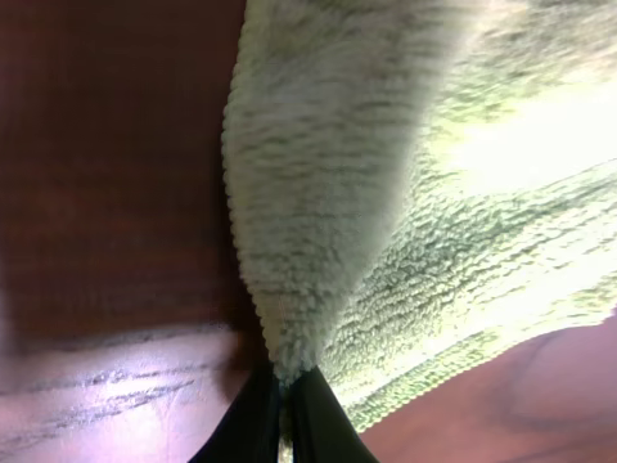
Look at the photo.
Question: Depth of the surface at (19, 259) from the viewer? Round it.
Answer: 8 centimeters.

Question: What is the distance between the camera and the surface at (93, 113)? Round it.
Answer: 8 centimeters.

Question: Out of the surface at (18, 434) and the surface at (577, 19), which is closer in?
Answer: The surface at (18, 434).

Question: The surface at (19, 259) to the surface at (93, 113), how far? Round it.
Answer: 3 centimeters.

